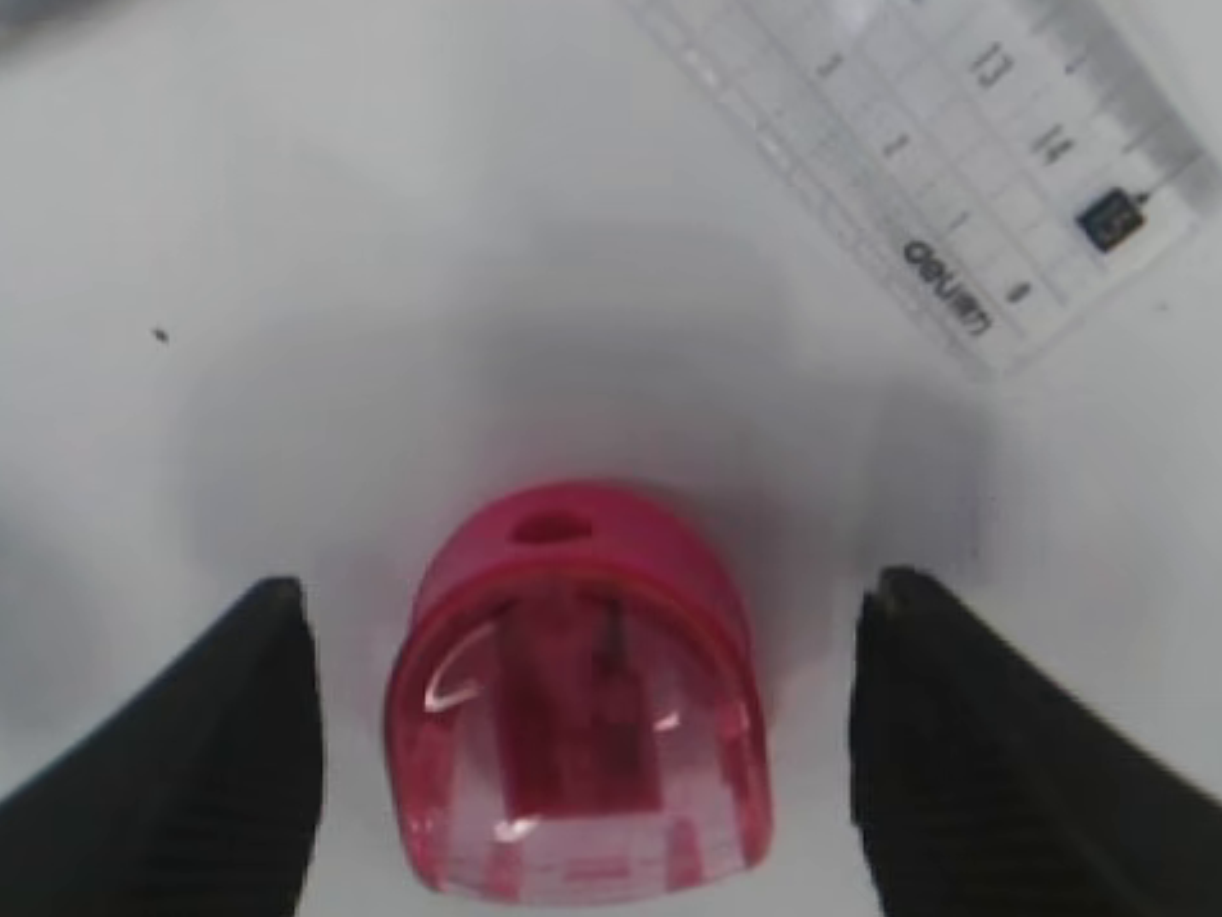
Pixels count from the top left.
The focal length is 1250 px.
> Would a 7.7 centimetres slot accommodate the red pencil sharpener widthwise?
yes
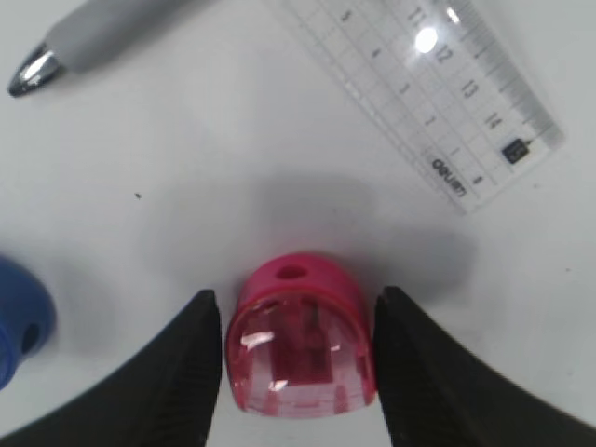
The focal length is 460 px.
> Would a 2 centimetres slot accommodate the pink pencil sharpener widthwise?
no
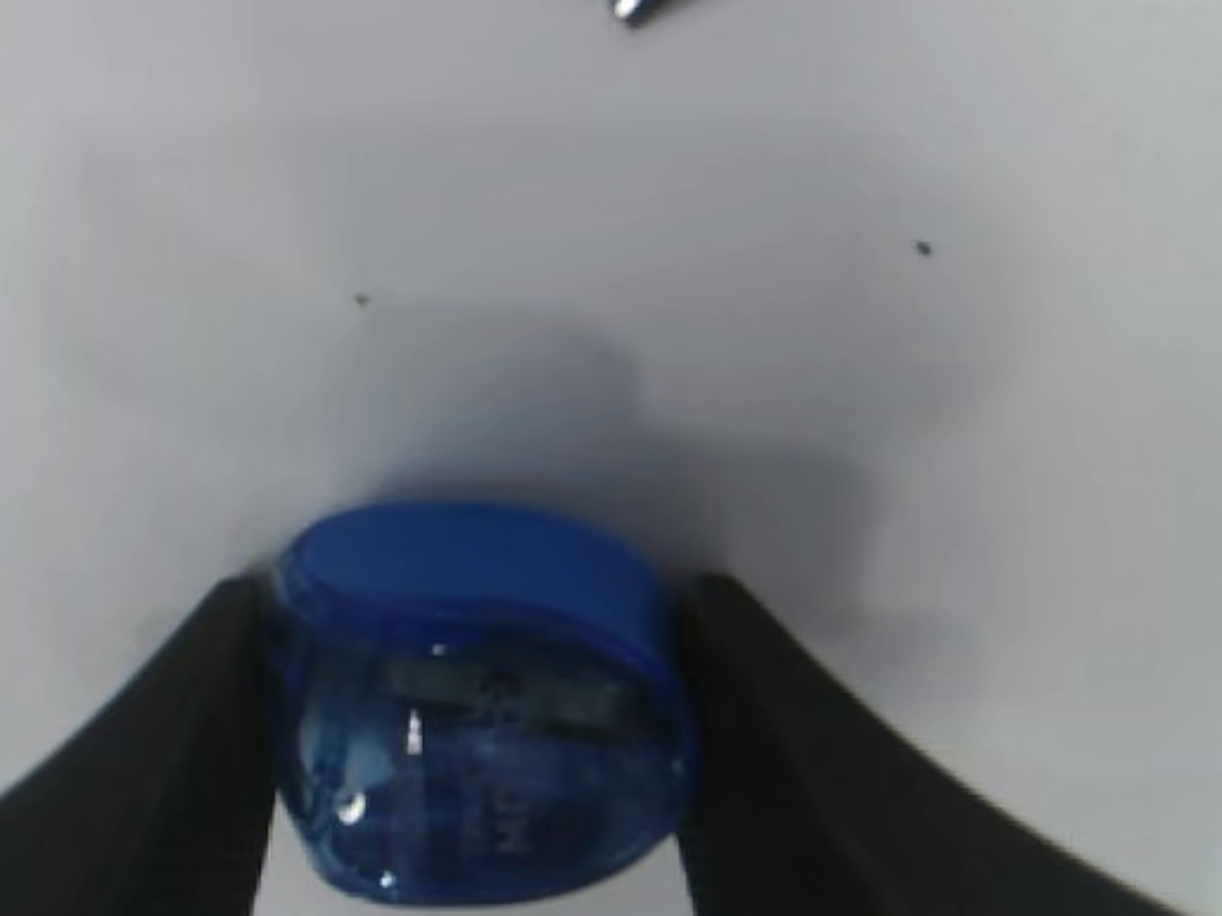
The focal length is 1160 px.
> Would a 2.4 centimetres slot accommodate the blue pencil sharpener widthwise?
no
